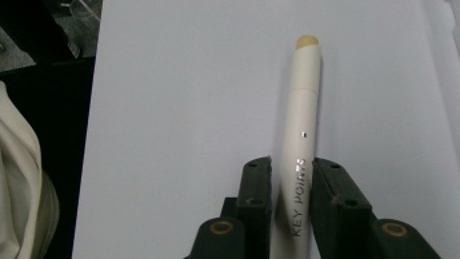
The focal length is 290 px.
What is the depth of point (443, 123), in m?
0.122
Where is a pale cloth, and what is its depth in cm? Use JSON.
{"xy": [10, 200], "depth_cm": 20.6}
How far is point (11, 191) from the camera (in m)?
0.213
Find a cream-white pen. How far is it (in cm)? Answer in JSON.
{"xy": [302, 140], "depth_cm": 10.4}
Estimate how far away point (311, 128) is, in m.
0.117
